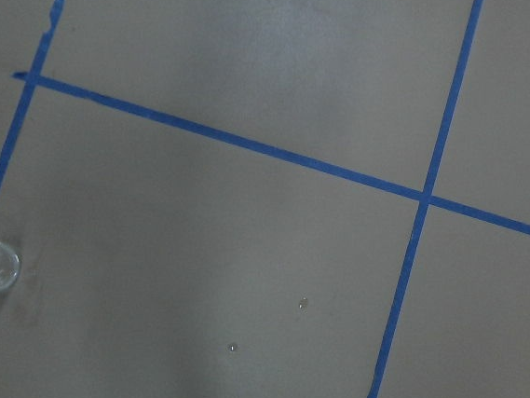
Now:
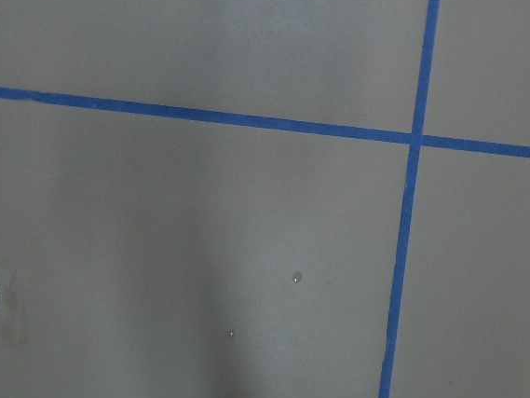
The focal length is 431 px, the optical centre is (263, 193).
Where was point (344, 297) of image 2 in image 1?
[341, 329]
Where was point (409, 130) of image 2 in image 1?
[420, 189]
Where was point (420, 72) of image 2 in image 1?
[437, 140]
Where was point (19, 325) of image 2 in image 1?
[32, 307]
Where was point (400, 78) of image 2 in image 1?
[420, 142]
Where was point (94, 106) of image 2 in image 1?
[147, 116]
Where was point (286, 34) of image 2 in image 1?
[328, 86]
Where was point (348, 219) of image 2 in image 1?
[356, 258]
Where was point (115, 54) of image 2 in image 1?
[176, 74]
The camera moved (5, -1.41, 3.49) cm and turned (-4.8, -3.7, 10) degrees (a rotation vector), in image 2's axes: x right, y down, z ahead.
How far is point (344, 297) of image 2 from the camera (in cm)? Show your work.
Match in image 1: (341, 329)
Lens distortion: small
Without the rotation = (341, 329) rotated by (4.8, 3.7, -10) degrees = (387, 274)
Parallax in x = 387 - 344 = 43 px
Pixels from centre = 387 - 263 = 124 px
Depth = (focal length * move right - pixels from centre * move ahead) / parallax = (431 * 5 - 124 * 3.49) / 43 = (2155 - 432.76) / 43 = 1722.24 / 43 = 40.1 cm
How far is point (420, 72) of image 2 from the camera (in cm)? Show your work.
Match in image 1: (437, 140)
Lens distortion: small
Without the rotation = (437, 140) rotated by (4.8, 3.7, -10) degrees = (458, 68)
Parallax in x = 458 - 420 = 38 px
Pixels from centre = 458 - 263 = 195 px
Depth = (focal length * move right - pixels from centre * move ahead) / parallax = (431 * 5 - 195 * 3.49) / 38 = (2155 - 680.55) / 38 = 1474.45 / 38 = 38.8 cm
